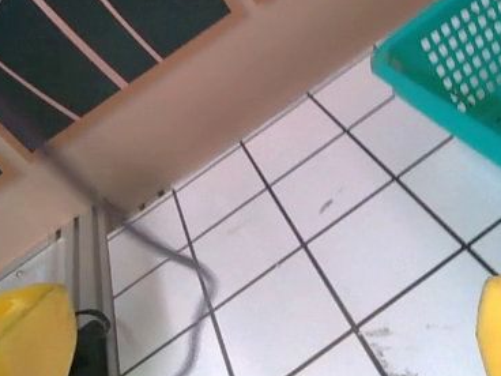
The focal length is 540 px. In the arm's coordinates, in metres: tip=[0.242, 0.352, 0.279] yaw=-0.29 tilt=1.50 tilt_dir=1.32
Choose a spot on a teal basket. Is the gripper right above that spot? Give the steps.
Teal basket: at (470, 37)
Where the gripper would land: below the picture
Gap right in the picture ≈ 0.101 m
Gap up in the picture ≈ 0.361 m
Picture right, in the arm's axes = (cos(yaw), sin(yaw)) = (cos(-0.29), sin(-0.29)) = (0.958, -0.286)
Picture up, in the arm's axes = (-sin(yaw), cos(yaw)) = (0.286, 0.958)
Move = gap right × picture right + gap up × picture up = 0.101 × (0.958, -0.286) + 0.361 × (0.286, 0.958) = (0.200, 0.317) m
Target = tip + move = (0.242, 0.352) + (0.200, 0.317) = (0.442, 0.669) m
Length of the move = √(0.200² + 0.317²) = 0.375 m
Lined up (within 0.02 m)? 0.375 ≥ 0.02, so no
